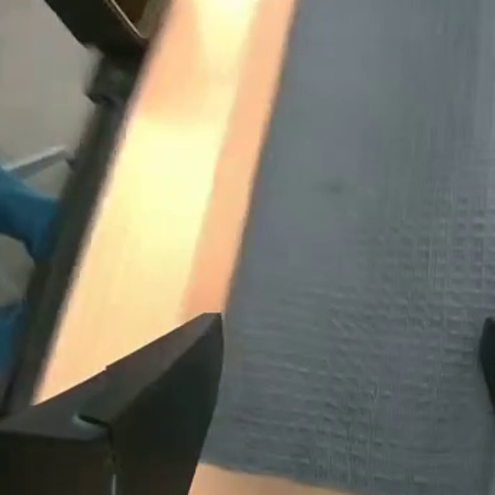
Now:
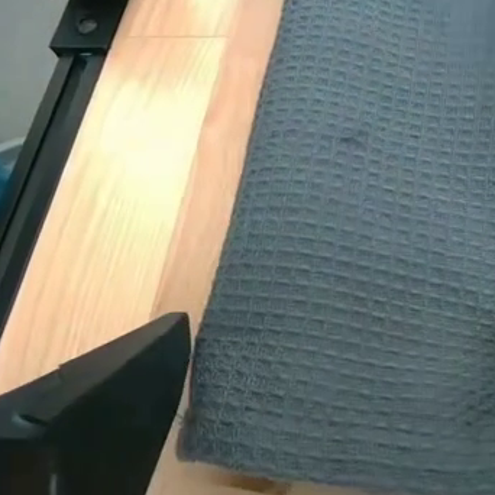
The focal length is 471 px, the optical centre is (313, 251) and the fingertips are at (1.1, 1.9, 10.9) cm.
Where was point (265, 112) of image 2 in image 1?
[266, 159]
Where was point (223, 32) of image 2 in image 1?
[232, 80]
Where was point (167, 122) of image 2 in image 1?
[187, 158]
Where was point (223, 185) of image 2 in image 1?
[234, 214]
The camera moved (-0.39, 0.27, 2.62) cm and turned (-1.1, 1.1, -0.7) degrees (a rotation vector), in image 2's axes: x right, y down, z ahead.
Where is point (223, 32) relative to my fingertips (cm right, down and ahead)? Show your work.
Same point in image 1: (232, 80)
Lens distortion: small
With the camera's turn undone = (232, 80) rotated by (1.1, -1.1, 0.7) degrees = (224, 68)
Parallax in y = 68 − 32 = 36 px
Pixels from centre = 68 − 251 = -183 px
Depth = (focal length × move down − pixels from centre × move ahead) / parallax = (471 × 0.27 − (-183) × 2.62) / 36 = (127.17 − (-479.46)) / 36 = 606.63 / 36 = 16.9 cm
Right of the camera = (x − centre x) × depth / focal length = (223 − 313) × 16.9 / 471 = -3.2 cm
Down from the camera = (y − centre y) × depth / focal length = (32 − 251) × 16.9 / 471 = -7.9 cm
Offset = (right, down, depth) − fingertips = (-3.2, -7.9, 16.9) − (1.1, 1.9, 10.9) = (-4.3, -9.8, 6.0) cm
Is that point where the fingertips would close? no
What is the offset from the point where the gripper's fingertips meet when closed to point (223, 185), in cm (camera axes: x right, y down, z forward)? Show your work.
Same point in image 1: (234, 214)
Lens distortion: small
With the camera's turn undone = (234, 214) rotated by (1.1, -1.1, 0.7) degrees = (225, 204)
Parallax in y = 204 − 185 = 19 px
Pixels from centre = 204 − 251 = -47 px
Depth = (focal length × move down − pixels from centre × move ahead) / parallax = (471 × 0.27 − (-47) × 2.62) / 19 = (127.17 − (-123.14)) / 19 = 250.31 / 19 = 13.2 cm
Right of the camera = (x − centre x) × depth / focal length = (223 − 313) × 13.2 / 471 = -2.5 cm
Down from the camera = (y − centre y) × depth / focal length = (185 − 251) × 13.2 / 471 = -1.8 cm
Offset = (right, down, depth) − fingertips = (-2.5, -1.8, 13.2) − (1.1, 1.9, 10.9) = (-3.6, -3.7, 2.3) cm
Is that point where the fingertips would close? no
